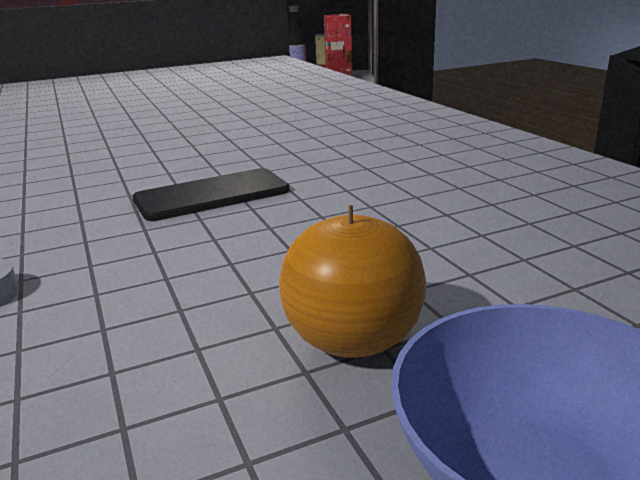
- What's the camera's distance to the phone seen at 208,194?
- about 0.570 meters
- Depth estimate for the surface at 575,477, please.
- about 0.252 meters
- In this image, which is closer: the surface at 377,135 or the surface at 293,345?
- the surface at 293,345
- Would you say the surface at 162,268 lies more than 0.7 meters from where the camera is?
- nope
- Is the surface at 444,265 out past 0.23 meters from the camera?
- yep
